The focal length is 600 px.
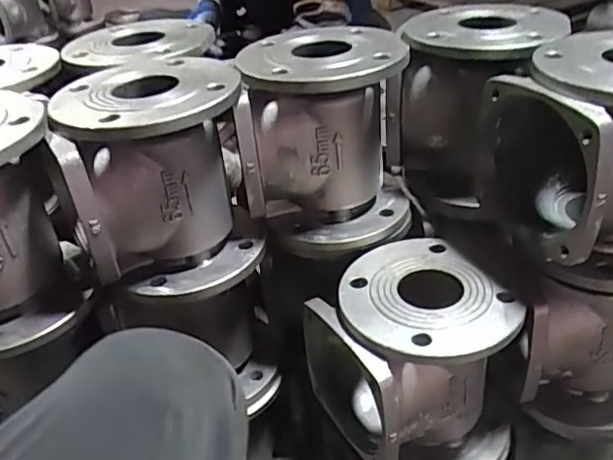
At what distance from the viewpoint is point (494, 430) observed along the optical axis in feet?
2.150

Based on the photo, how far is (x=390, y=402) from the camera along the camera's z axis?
526 millimetres

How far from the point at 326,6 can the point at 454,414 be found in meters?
1.057

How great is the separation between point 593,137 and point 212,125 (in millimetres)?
321

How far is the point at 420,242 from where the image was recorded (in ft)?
2.138

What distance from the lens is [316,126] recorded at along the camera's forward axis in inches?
23.45

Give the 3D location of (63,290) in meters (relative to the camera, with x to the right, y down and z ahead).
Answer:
(-0.247, 0.062, 0.616)

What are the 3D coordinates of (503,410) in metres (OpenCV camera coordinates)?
(0.224, 0.205, 0.680)

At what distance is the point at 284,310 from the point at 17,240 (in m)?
0.375

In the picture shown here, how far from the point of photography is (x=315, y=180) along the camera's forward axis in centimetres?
63.2

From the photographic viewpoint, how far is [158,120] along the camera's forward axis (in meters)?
0.489

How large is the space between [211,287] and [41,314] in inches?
6.33

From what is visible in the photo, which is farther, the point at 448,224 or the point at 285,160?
the point at 448,224

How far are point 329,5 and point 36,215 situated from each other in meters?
0.983

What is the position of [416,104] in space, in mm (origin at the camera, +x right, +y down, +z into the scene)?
(133, -152, 726)

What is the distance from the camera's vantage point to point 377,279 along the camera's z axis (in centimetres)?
60.5

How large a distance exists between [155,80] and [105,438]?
34.4cm

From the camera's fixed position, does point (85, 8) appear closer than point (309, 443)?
No

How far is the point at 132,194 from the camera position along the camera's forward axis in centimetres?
54.7

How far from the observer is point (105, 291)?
60.3 cm

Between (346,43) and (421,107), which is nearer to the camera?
(346,43)

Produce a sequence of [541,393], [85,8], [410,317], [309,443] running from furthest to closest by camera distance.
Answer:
[85,8]
[309,443]
[541,393]
[410,317]

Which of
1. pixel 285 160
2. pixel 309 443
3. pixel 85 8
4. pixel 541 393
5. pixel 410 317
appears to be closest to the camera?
pixel 410 317
